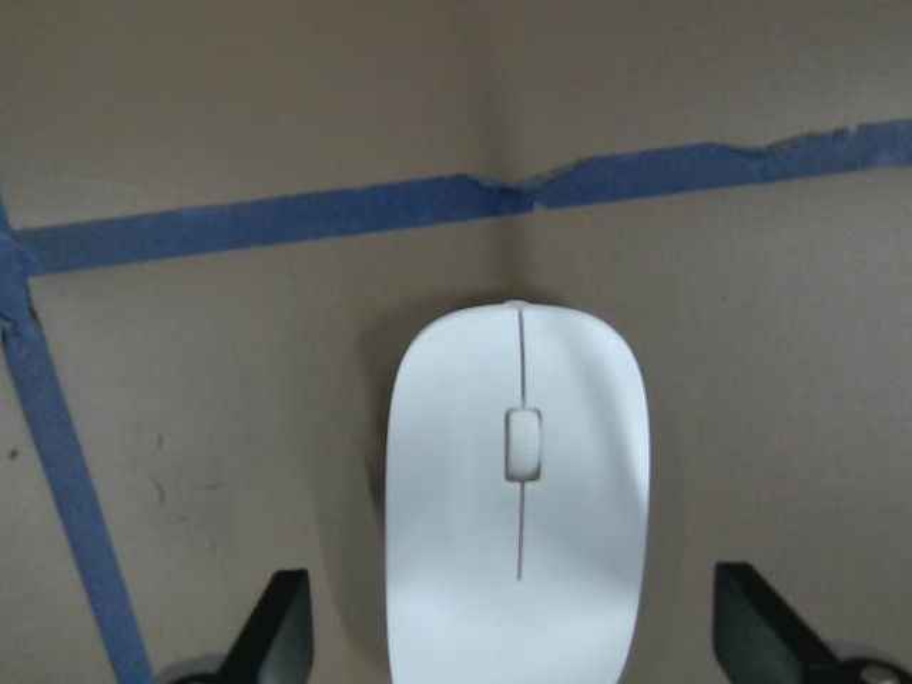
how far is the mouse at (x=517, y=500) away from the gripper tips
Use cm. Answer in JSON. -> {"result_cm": 2.7}
